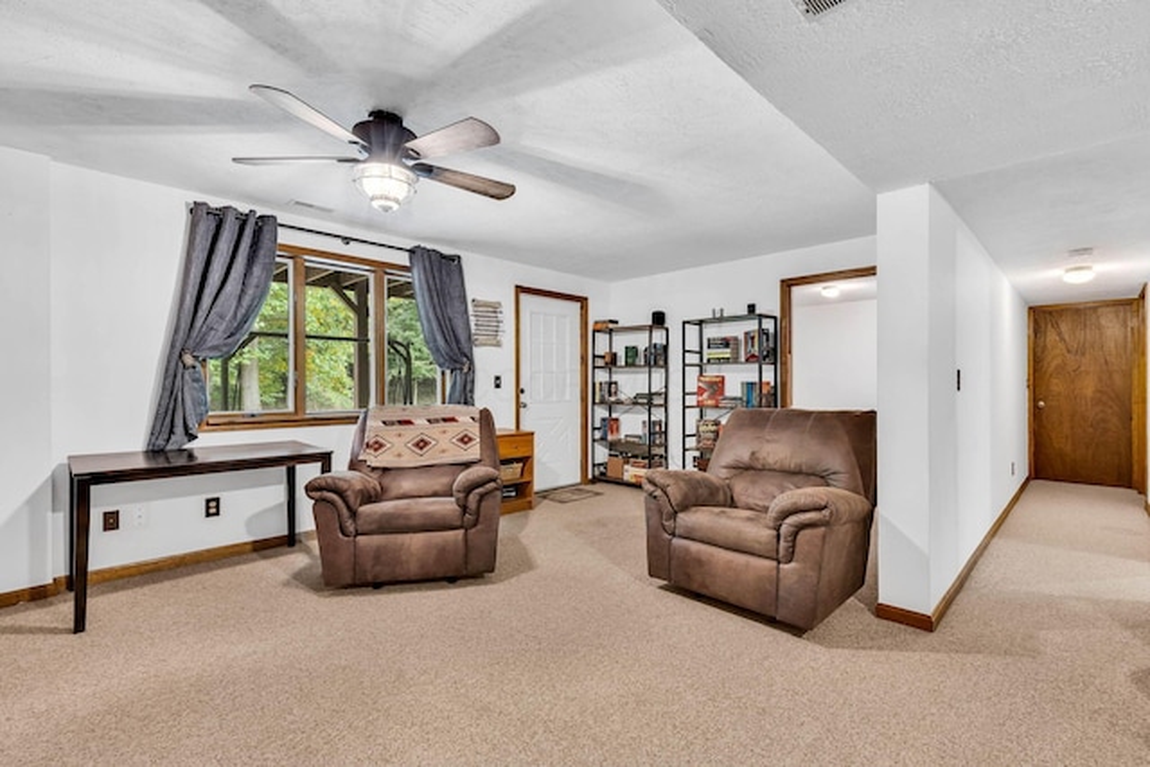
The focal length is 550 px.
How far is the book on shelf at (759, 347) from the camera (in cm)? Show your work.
Opposite edges: (760, 327), (760, 362)
Real size ≈ 31.4 cm
Apparent size = 362 − 327 = 35 px
Distance from the camera = focal length × real size ÷ apparent size = 550 × 31.4 ÷ 35 = 493.4 cm
